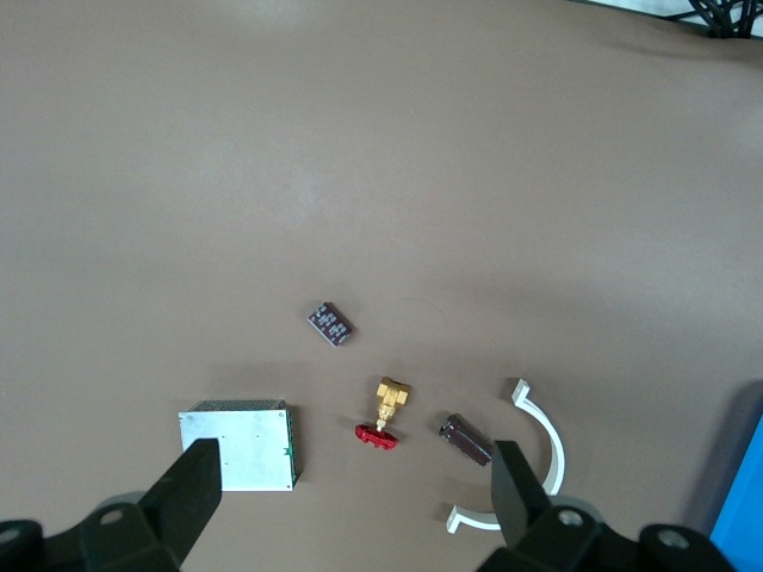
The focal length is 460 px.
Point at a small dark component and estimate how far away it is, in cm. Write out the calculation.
Position in the image: (330, 323)
Edge pixels: (317, 310), (347, 340)
Apparent size = sqrt((347 - 317)**2 + (340 - 310)**2) = 42 px
Actual size ~ 4.9 cm
Depth = focal length * actual size / apparent size = 460 * 4.9 / 42 = 53.7 cm
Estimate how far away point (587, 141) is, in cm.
50.4
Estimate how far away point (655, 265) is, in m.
0.51
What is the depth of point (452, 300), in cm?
53.5
